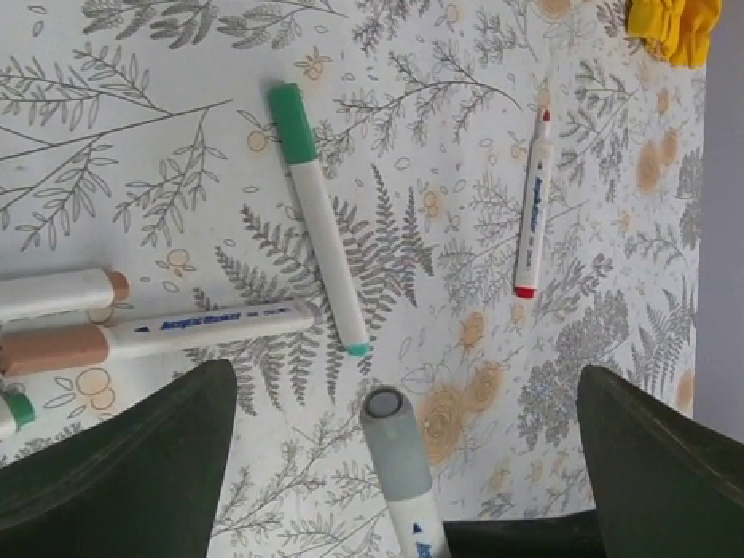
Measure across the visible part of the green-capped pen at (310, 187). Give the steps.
True span ≈ 12.1 cm
Endpoints: (280, 85), (360, 354)
Apparent span = sqrt((360 - 280)^2 + (354 - 85)^2) = 281 px
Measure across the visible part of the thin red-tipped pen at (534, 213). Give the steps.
True span ≈ 12.5 cm
Endpoints: (524, 298), (548, 96)
Apparent span = sqrt((548 - 524)^2 + (298 - 96)^2) = 203 px
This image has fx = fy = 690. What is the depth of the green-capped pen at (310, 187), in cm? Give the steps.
Depth = focal length * true span / apparent span = 690 * 12.1 / 281 = 29.7 cm
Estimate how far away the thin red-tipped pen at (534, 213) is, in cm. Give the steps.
Depth = focal length * true span / apparent span = 690 * 12.5 / 203 = 42.5 cm
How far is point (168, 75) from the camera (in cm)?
24.0
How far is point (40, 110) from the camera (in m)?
0.211
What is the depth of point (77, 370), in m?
0.231
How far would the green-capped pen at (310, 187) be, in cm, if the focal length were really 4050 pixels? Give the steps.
Depth = focal length * true span / apparent span = 4050 * 12.1 / 281 = 174.4 cm
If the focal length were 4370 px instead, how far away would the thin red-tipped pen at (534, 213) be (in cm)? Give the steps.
Depth = focal length * true span / apparent span = 4370 * 12.5 / 203 = 269.1 cm
